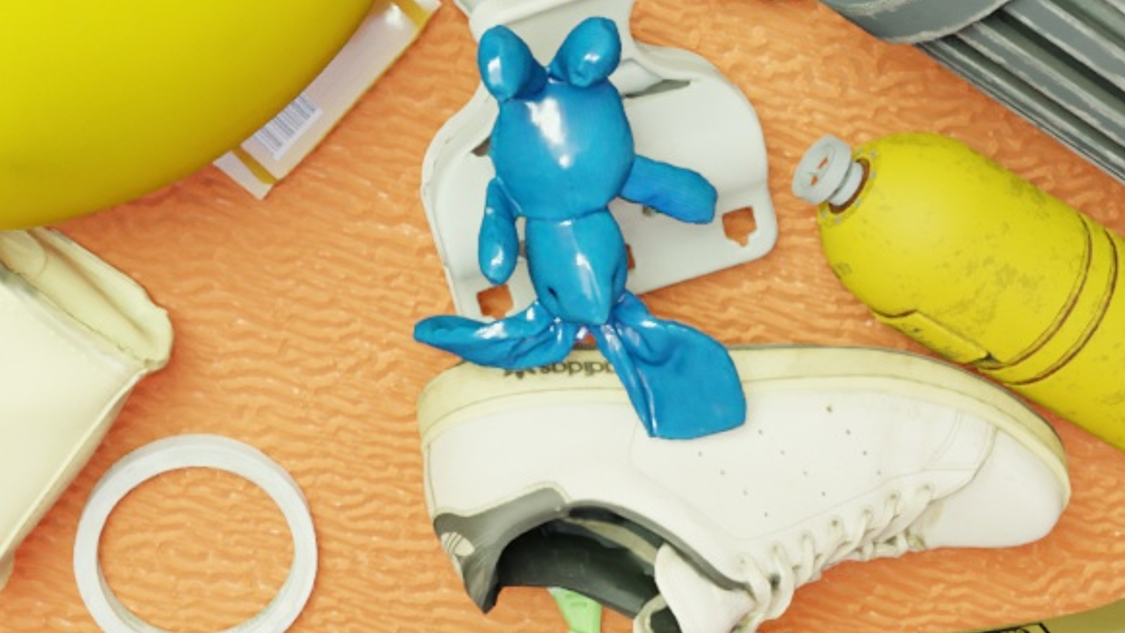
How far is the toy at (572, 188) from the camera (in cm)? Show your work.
Edges: (485, 32), (739, 424)
True size ≈ 15.5 cm
Apparent size = √((739 - 485)² + (424 - 32)²) = 467 px
Focal length ≈ 1780 px
Distance = focal length · true size / apparent size = 1780 · 15.5 / 467 = 59.1 cm
